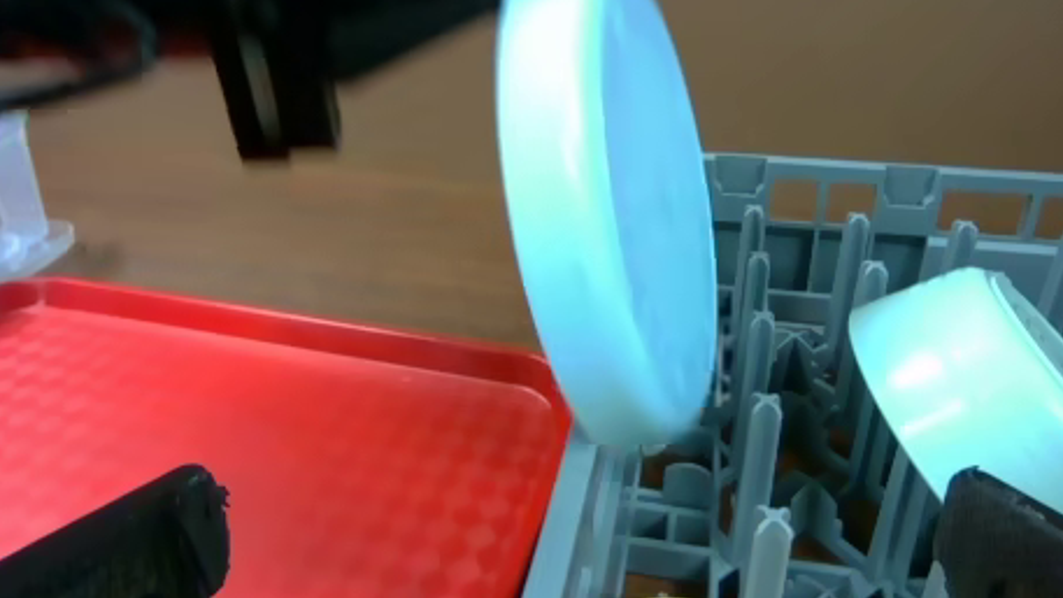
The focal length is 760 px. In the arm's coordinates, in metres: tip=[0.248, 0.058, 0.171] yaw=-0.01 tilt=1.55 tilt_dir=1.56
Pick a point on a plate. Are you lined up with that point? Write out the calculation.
Plate: at (601, 187)
Going straight down, the gripper lands: below the image
Gap right in the image ≈ 0.004 m
Gap up in the image ≈ 0.094 m
Image right, in the arm's axes = (cos(yaw), sin(yaw)) = (cos(-0.01), sin(-0.01)) = (1.000, -0.010)
Image up, in the arm's axes = (-sin(yaw), cos(yaw)) = (0.010, 1.000)
Move = gap right · image right + gap up · image up = 0.004 · (1.000, -0.010) + 0.094 · (0.010, 1.000) = (0.005, 0.094) m
Target = tip + move = (0.248, 0.058) + (0.005, 0.094) = (0.253, 0.152) m
Length of the move = √(0.005² + 0.094²) = 0.094 m
Lined up (within 0.02 m)? 0.094 ≥ 0.02, so no
